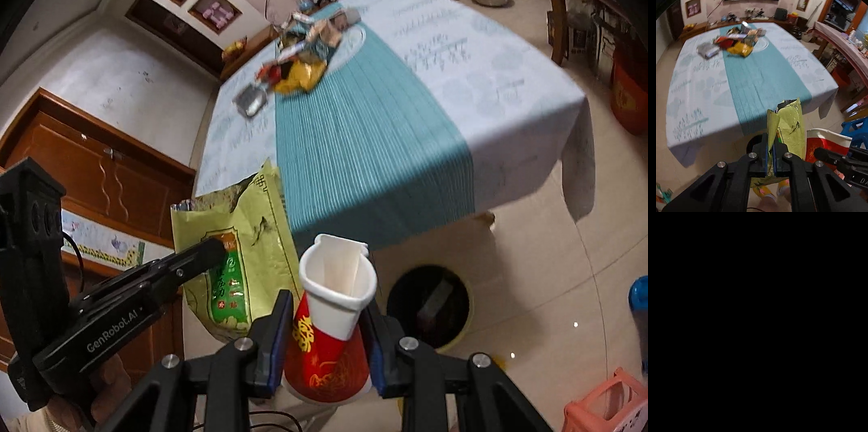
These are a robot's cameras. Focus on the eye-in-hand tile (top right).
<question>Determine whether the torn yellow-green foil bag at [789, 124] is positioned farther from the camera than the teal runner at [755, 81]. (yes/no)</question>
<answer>No</answer>
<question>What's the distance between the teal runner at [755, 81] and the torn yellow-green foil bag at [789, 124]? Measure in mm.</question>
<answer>195 mm</answer>
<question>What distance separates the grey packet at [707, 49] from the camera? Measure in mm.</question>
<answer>326 mm</answer>
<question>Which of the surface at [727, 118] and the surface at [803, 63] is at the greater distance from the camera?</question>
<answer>The surface at [803, 63]</answer>
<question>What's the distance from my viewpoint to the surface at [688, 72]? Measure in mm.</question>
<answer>293 mm</answer>
